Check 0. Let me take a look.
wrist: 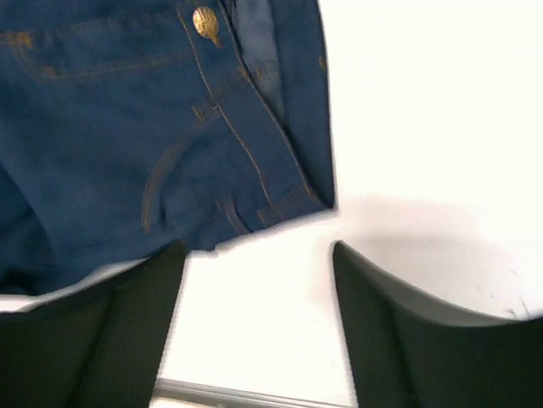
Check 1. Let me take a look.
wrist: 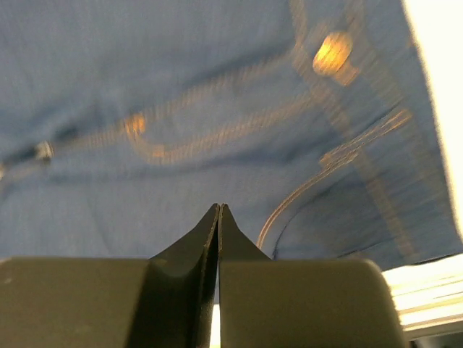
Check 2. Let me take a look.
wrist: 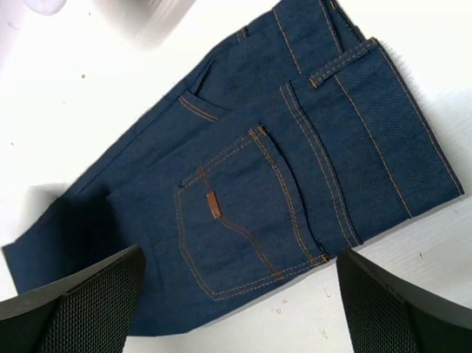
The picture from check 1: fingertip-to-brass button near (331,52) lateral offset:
Right: 8.1 centimetres.
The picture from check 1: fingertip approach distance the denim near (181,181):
8.8 centimetres.
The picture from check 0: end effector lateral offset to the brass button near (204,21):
Left: 5.5 centimetres.
